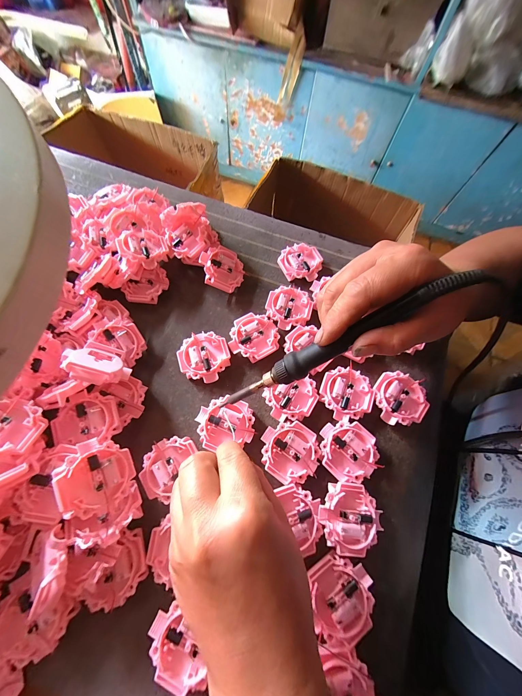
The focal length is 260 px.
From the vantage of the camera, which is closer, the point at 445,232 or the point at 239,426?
the point at 239,426

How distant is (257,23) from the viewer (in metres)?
0.81

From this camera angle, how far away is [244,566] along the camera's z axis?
0.422 feet

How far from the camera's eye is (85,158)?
0.39m

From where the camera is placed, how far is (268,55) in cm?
87.1

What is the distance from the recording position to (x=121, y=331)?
267mm

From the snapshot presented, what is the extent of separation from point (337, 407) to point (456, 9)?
1199 mm

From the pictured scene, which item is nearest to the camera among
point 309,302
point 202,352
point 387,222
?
point 202,352

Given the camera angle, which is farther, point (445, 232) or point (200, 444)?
point (445, 232)

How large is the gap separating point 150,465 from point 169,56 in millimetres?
1434

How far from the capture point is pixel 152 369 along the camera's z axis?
0.28 m

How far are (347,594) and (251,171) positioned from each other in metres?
1.51

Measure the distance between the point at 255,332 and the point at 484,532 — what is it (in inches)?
10.57

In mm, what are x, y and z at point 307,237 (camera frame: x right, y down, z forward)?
(64, -152, 354)

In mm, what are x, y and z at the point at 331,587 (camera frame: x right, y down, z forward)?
(56, 190, 204)

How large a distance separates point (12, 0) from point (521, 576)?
2325mm

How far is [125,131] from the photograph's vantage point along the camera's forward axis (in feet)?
2.42

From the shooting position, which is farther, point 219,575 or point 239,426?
point 239,426

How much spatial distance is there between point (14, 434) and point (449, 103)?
1.36 metres

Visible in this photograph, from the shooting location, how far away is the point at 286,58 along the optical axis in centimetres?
84.8

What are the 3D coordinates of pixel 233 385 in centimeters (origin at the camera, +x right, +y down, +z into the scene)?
(-2.9, 3.9, 27.1)

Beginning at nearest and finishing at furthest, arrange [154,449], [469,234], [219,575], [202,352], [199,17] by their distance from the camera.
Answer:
1. [219,575]
2. [154,449]
3. [202,352]
4. [199,17]
5. [469,234]

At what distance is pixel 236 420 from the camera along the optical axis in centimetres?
24.3
